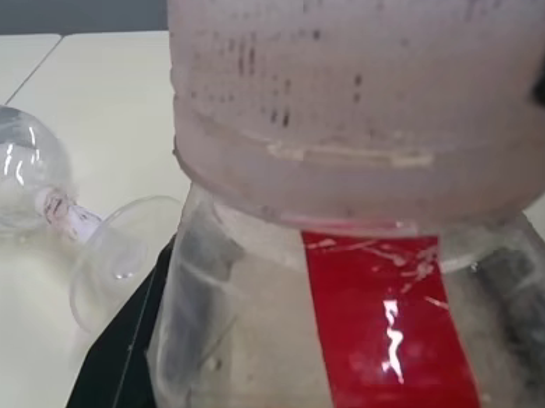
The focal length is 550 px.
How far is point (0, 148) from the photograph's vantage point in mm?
294

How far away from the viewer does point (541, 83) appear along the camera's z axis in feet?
0.23

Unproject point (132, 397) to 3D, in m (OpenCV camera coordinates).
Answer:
(-0.016, 0.022, 0.063)

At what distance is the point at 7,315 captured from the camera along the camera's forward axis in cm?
27.6

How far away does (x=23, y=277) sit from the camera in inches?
11.65

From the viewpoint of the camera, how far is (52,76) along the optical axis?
51.2cm

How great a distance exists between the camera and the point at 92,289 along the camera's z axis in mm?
277

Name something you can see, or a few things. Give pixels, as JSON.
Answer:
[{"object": "wine glass", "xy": [23, 178]}]

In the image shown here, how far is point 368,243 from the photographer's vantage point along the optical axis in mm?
61

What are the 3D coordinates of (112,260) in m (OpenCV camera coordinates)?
(-0.082, 0.029, 0.286)

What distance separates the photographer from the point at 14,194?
0.968 ft
